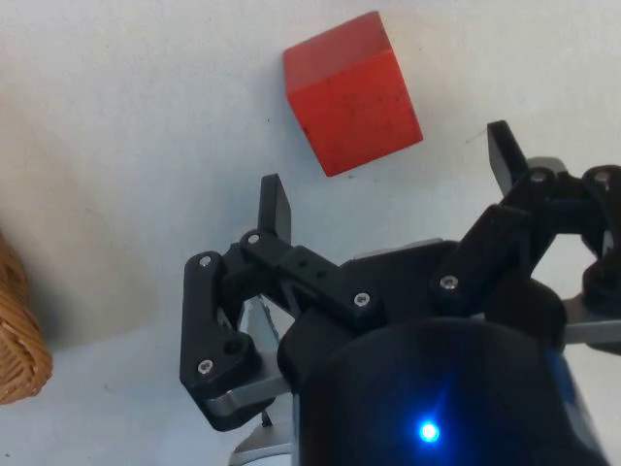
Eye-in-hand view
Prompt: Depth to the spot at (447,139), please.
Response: The camera is 33.2 cm from the spot at (447,139).

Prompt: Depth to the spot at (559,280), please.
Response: The camera is 40.6 cm from the spot at (559,280).

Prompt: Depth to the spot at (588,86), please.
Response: The camera is 31.7 cm from the spot at (588,86).

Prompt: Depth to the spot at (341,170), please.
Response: The camera is 28.1 cm from the spot at (341,170).

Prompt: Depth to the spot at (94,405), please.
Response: The camera is 46.5 cm from the spot at (94,405).

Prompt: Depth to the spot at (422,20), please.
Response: The camera is 28.9 cm from the spot at (422,20).

